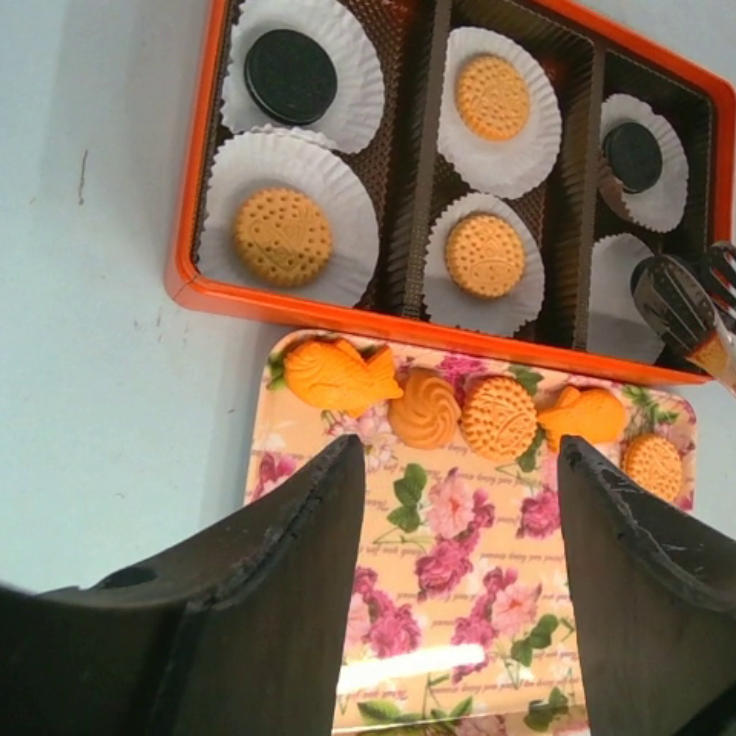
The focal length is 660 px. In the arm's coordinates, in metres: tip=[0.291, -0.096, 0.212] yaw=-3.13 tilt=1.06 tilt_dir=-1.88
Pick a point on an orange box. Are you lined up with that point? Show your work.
Orange box: at (627, 65)
Where the gripper would land if lowered vertically: (265, 441)
Offset right in the image ≈ 0.206 m
Offset up in the image ≈ 0.230 m
Image right, in the arm's axes = (cos(yaw), sin(yaw)) = (cos(-3.13), sin(-3.13)) = (-1.000, -0.012)
Image up, in the arm's axes = (-sin(yaw), cos(yaw)) = (0.012, -1.000)
Move = offset right * image right + offset up * image up = 0.206 * (-1.000, -0.012) + 0.230 * (0.012, -1.000) = (-0.203, -0.232) m
New position = tip + move = (0.291, -0.096) + (-0.203, -0.232) = (0.088, -0.328) m
Distance to move = sqrt((-0.203)^2 + (-0.232)^2) = 0.308 m
Lined up (within 0.02 m)? 0.308 >= 0.02, so no
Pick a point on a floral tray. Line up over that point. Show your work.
Floral tray: at (460, 663)
Where the gripper would land if lowered vertically: (265, 441)
Offset right in the image ≈ 0.113 m
Offset up in the image ≈ -0.125 m
Image right, in the arm's axes = (cos(yaw), sin(yaw)) = (cos(-3.13), sin(-3.13)) = (-1.000, -0.012)
Image up, in the arm's axes = (-sin(yaw), cos(yaw)) = (0.012, -1.000)
Move = offset right * image right + offset up * image up = 0.113 * (-1.000, -0.012) + (-0.125) * (0.012, -1.000) = (-0.115, 0.124) m
New position = tip + move = (0.291, -0.096) + (-0.115, 0.124) = (0.176, 0.028) m
Distance to move = sqrt((-0.115)^2 + 0.124^2) = 0.169 m
Lined up before moving (within 0.02 m)? 0.169 >= 0.02, so no
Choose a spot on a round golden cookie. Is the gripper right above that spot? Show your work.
Round golden cookie: at (279, 226)
Where the gripper would land if lowered vertically: (265, 441)
Offset right in the image ≈ 0.002 m
Offset up in the image ≈ 0.104 m
Image right, in the arm's axes = (cos(yaw), sin(yaw)) = (cos(-3.13), sin(-3.13)) = (-1.000, -0.012)
Image up, in the arm's axes = (-sin(yaw), cos(yaw)) = (0.012, -1.000)
Move = offset right * image right + offset up * image up = 0.002 * (-1.000, -0.012) + 0.104 * (0.012, -1.000) = (-0.001, -0.104) m
New position = tip + move = (0.291, -0.096) + (-0.001, -0.104) = (0.290, -0.200) m
Distance to move = sqrt((-0.001)^2 + (-0.104)^2) = 0.104 m
Lined up (within 0.02 m)? 0.104 >= 0.02, so no
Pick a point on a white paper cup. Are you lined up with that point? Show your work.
White paper cup: at (502, 167)
Where the gripper would land if lowered vertically: (265, 441)
Offset right in the image ≈ 0.134 m
Offset up in the image ≈ 0.161 m
Image right, in the arm's axes = (cos(yaw), sin(yaw)) = (cos(-3.13), sin(-3.13)) = (-1.000, -0.012)
Image up, in the arm's axes = (-sin(yaw), cos(yaw)) = (0.012, -1.000)
Move = offset right * image right + offset up * image up = 0.134 * (-1.000, -0.012) + 0.161 * (0.012, -1.000) = (-0.132, -0.163) m
New position = tip + move = (0.291, -0.096) + (-0.132, -0.163) = (0.159, -0.259) m
Distance to move = sqrt((-0.132)^2 + (-0.163)^2) = 0.210 m
Lined up (within 0.02 m)? 0.210 >= 0.02, so no
